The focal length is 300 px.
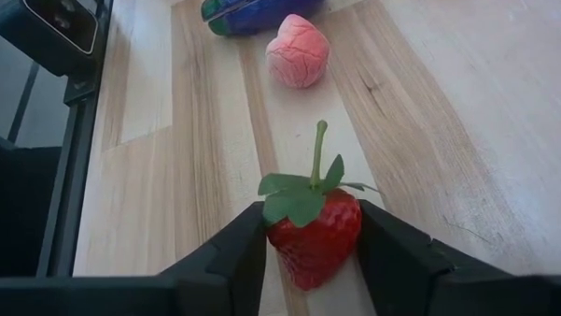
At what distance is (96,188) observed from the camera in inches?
6.23

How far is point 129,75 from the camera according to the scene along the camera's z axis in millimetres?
195

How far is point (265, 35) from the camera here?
0.173 metres

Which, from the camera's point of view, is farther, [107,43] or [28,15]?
[107,43]

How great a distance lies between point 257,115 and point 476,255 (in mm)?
105

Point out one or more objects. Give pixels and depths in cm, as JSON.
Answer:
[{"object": "purple-blue eggplant", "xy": [262, 7], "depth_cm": 15.7}, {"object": "red strawberry", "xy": [313, 235], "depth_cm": 9.1}]

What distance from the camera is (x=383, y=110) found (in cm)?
12.9

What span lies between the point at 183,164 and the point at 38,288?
11.6cm

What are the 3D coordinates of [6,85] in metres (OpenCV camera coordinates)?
(-1.767, -0.465, 1.944)

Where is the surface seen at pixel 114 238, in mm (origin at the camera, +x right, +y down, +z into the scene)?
(-77, 38, 140)

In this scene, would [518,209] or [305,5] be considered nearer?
[518,209]

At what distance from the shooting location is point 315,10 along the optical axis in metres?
0.163

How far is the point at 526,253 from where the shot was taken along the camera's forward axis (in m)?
0.092

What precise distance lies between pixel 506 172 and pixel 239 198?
10.0 cm

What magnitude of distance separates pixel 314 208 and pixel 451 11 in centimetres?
12.1

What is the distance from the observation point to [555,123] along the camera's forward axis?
0.350 feet

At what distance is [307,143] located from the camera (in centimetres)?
13.3

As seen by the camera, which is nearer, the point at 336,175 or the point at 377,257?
the point at 377,257
